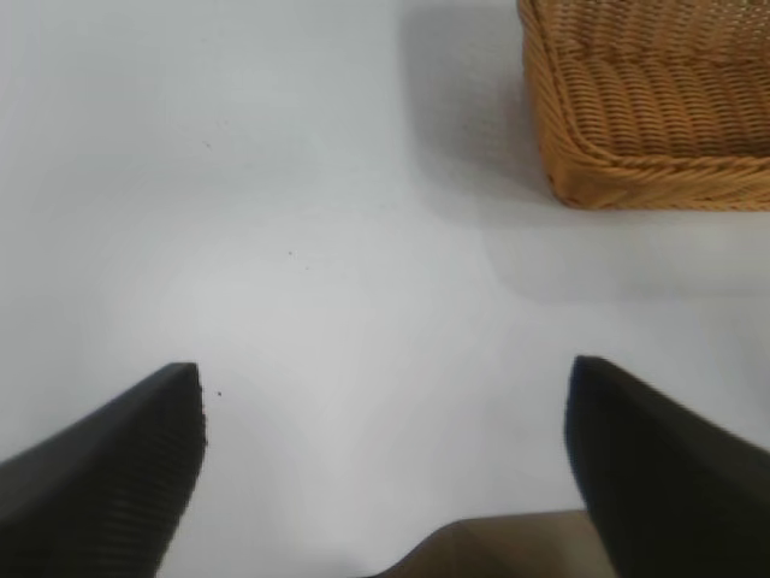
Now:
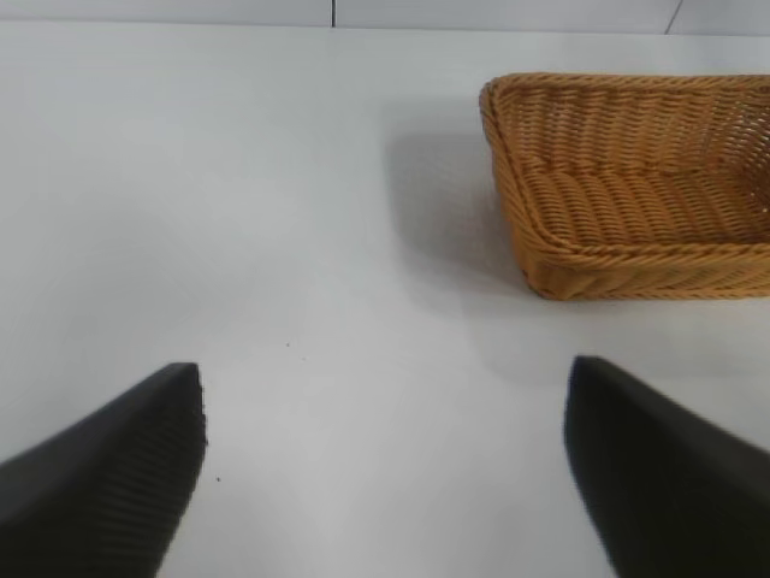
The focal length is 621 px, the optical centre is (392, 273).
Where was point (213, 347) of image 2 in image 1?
[211, 251]
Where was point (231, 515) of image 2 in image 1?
[234, 430]
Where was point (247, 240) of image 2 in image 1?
[245, 130]
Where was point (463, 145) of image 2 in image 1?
[490, 21]
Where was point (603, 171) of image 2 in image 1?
[646, 59]
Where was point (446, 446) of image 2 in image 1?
[457, 364]
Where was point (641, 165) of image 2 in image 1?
[690, 53]
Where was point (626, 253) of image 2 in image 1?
[671, 166]
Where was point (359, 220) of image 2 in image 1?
[370, 110]
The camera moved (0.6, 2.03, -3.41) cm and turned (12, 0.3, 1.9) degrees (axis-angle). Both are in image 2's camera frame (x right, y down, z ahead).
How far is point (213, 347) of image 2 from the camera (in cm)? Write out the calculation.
In image 1: (211, 251)
Lens distortion: small
Corrected for the turn = (211, 251) rotated by (-12, -0.3, -1.9) degrees = (206, 388)
Shift in y = 388 - 347 = 41 px
Pixels from centre = 388 - 273 = 115 px
Depth = (focal length · move down - pixels from centre · move ahead) / shift = (621 · 2.03 - 115 · (-3.41)) / 41 = (1260.63 - (-392.15)) / 41 = 1652.78 / 41 = 40.3 cm
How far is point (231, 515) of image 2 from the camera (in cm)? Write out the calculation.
In image 1: (234, 430)
Lens distortion: small
Corrected for the turn = (234, 430) rotated by (-12, -0.3, -1.9) degrees = (226, 585)
Shift in y = 585 - 515 = 70 px
Pixels from centre = 585 - 273 = 312 px
Depth = (focal length · move down - pixels from centre · move ahead) / shift = (621 · 2.03 - 312 · (-3.41)) / 70 = (1260.63 - (-1063.92)) / 70 = 2324.55 / 70 = 33.2 cm
